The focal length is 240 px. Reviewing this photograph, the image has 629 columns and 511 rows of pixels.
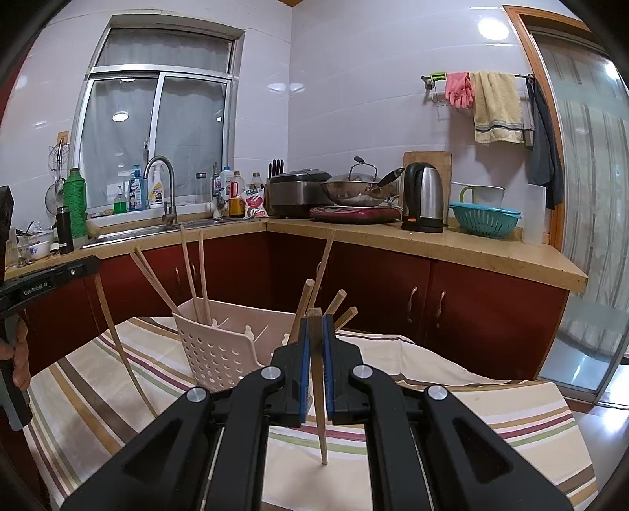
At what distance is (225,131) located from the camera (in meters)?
1.416

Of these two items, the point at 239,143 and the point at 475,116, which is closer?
the point at 475,116

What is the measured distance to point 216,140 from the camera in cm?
142.8

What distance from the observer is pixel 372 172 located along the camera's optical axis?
0.859 meters

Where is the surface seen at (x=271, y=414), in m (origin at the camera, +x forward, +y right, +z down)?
(0.063, -0.014, 0.046)

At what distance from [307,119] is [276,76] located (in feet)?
1.681

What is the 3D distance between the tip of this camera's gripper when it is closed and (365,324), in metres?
0.639

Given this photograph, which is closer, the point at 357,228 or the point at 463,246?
the point at 463,246

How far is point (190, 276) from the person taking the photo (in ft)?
1.052

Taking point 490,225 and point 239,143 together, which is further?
point 239,143

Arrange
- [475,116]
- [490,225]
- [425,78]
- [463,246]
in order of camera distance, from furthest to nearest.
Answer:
1. [425,78]
2. [475,116]
3. [490,225]
4. [463,246]

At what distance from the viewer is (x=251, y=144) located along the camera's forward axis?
1.467 m

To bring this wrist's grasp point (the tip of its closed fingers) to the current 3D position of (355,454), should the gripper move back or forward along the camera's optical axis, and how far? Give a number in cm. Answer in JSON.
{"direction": "forward", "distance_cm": 9.4}

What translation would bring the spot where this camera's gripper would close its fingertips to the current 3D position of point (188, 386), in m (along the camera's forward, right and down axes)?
(0.194, -0.213, 0.164)

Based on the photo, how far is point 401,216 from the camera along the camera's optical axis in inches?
40.68

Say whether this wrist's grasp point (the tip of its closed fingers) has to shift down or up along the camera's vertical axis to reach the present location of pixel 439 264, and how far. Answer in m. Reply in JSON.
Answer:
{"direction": "up", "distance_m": 0.039}

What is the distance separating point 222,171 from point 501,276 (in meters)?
1.511

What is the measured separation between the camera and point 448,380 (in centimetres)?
36.1

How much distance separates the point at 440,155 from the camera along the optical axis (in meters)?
0.917

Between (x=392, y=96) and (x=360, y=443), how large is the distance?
4.642 feet

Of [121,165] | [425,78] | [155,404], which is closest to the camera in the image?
[155,404]

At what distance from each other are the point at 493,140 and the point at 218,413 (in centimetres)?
109.6

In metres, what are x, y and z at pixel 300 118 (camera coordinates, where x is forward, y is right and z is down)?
(1.517, -0.108, -1.074)

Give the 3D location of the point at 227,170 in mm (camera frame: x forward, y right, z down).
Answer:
(1343, -545, -592)

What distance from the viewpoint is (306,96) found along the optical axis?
1.433 meters

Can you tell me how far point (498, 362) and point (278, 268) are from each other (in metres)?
0.891

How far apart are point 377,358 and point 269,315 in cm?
24.8
